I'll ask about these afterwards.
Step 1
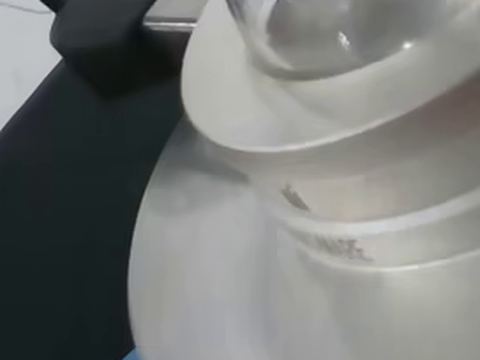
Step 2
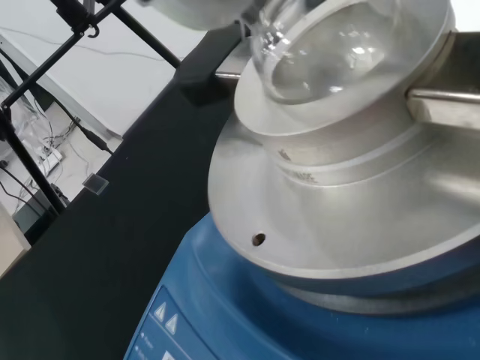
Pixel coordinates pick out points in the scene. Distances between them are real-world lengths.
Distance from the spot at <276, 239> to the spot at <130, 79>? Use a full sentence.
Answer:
A string stretched from the spot at <130, 79> to the spot at <276, 239> would measure 218.6 centimetres.
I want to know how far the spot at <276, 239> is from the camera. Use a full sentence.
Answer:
The camera is separated from the spot at <276, 239> by 15.4 centimetres.
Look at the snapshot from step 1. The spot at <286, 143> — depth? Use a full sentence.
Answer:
From where the picture was taken, the spot at <286, 143> is about 14.7 centimetres away.
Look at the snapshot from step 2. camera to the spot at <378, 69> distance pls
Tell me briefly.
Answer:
The scene depth at the spot at <378, 69> is 13.4 centimetres.
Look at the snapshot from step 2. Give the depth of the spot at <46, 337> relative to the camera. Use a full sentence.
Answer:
The spot at <46, 337> has a depth from the camera of 35.9 centimetres.
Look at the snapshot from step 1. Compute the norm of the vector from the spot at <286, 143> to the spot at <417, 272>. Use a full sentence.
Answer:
Measured point to point, the spot at <286, 143> and the spot at <417, 272> are 2.7 centimetres apart.
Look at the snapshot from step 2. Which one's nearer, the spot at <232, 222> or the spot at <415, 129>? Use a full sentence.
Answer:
In the comparison between the spot at <232, 222> and the spot at <415, 129>, the closer to the camera is the spot at <415, 129>.
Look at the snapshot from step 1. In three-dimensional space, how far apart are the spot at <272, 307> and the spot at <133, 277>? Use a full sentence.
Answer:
Measured point to point, the spot at <272, 307> and the spot at <133, 277> are 3.8 centimetres apart.
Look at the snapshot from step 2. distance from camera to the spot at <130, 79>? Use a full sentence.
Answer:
The camera is separated from the spot at <130, 79> by 220.9 centimetres.
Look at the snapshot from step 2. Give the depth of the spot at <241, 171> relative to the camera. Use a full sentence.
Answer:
The spot at <241, 171> lies at roughly 18.8 centimetres from the camera.
